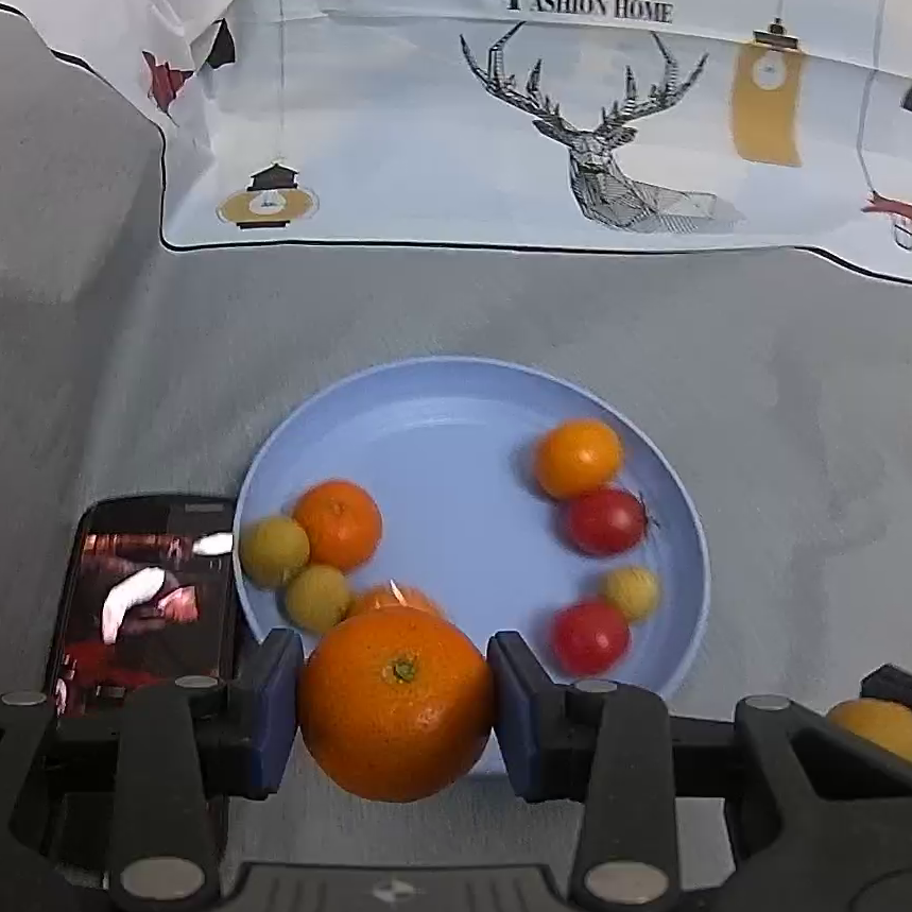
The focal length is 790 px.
**Question:** Given that the grey cloth near (900, 494) won't move, must the small orange near (338, 522) go left or right to reach it?
**Answer:** right

**Question:** is the small orange near (338, 522) too wide for a gripper opening of 20 millimeters? Answer yes or no.
**Answer:** yes

**Question:** Is the 80 millimeters opening of the gripper too small for the red tomato near (605, 520)? Answer yes or no.
**Answer:** no

**Question:** To end up at the grey cloth near (900, 494), should the blue plate near (423, 462) be nudged left or right?
**Answer:** right

**Question:** Pick the grey cloth near (900, 494) as your reference: is the red tomato near (605, 520) to the left or to the right in the frame?
**Answer:** left

